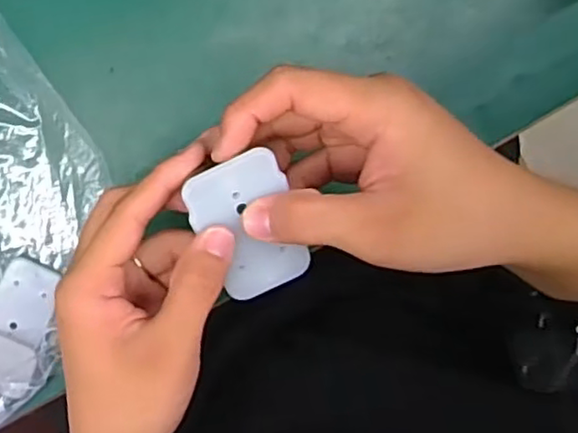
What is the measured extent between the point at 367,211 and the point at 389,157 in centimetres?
2.5

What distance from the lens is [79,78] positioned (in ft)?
1.346

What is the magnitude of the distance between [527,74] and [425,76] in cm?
6.7

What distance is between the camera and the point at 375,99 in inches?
10.55

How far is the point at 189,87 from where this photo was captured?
1.422ft

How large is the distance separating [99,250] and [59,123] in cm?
16.5

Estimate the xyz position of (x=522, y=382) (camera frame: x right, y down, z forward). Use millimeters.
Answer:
(105, 78, 330)

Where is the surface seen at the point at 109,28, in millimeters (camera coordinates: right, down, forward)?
(-119, -124, 415)

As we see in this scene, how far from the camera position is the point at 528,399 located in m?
0.323

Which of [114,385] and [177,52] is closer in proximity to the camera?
[114,385]

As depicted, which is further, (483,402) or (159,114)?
(159,114)

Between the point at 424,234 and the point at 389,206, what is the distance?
0.72 inches

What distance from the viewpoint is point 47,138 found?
16.33 inches

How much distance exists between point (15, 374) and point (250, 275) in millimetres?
215

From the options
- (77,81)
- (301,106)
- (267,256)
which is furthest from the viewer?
(77,81)

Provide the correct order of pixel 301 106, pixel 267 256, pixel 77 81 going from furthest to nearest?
pixel 77 81
pixel 267 256
pixel 301 106

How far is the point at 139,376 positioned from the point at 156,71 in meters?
0.230

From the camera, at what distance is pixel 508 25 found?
466 millimetres

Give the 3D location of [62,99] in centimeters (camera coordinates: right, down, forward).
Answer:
(-14.7, -7.6, 40.2)

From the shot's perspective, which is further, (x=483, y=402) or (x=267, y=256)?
(x=483, y=402)

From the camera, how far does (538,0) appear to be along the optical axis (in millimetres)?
467

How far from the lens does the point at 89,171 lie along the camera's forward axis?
0.416 meters

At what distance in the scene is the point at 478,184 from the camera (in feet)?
0.942
